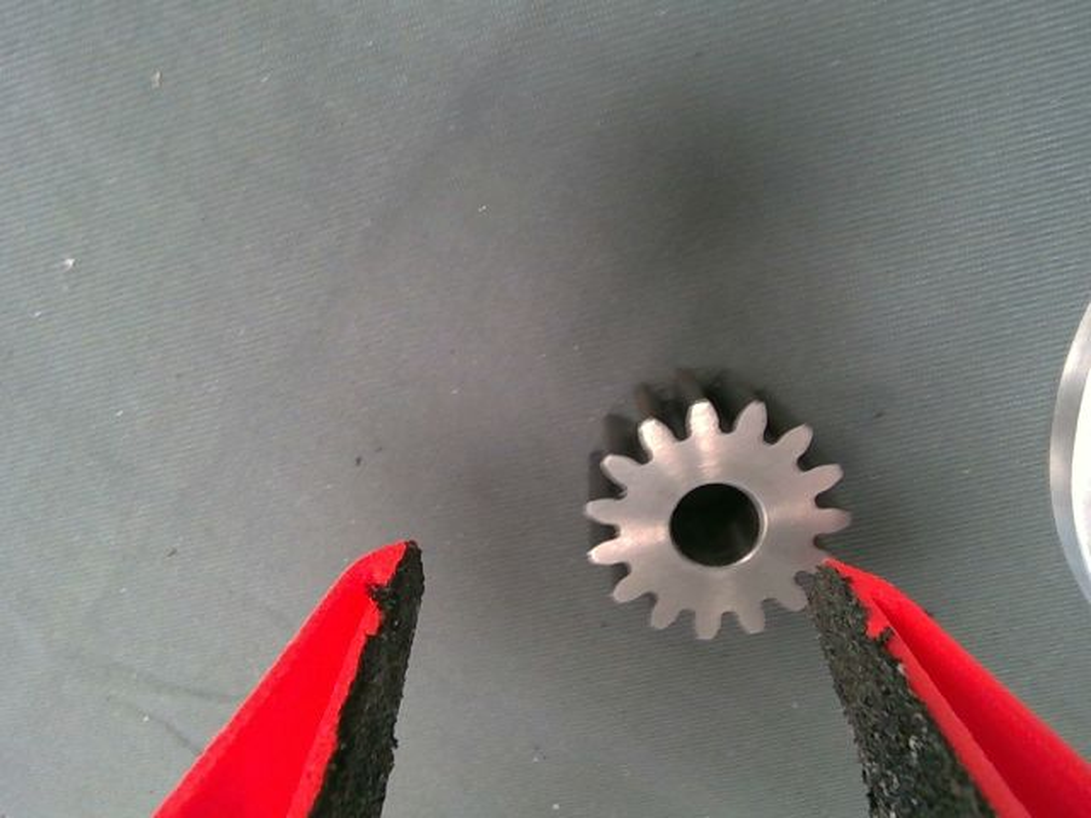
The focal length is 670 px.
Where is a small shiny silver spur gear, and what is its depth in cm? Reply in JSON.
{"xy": [672, 518], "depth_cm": 11.5}
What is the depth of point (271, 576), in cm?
13.9
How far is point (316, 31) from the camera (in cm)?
11.2
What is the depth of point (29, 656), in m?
0.148
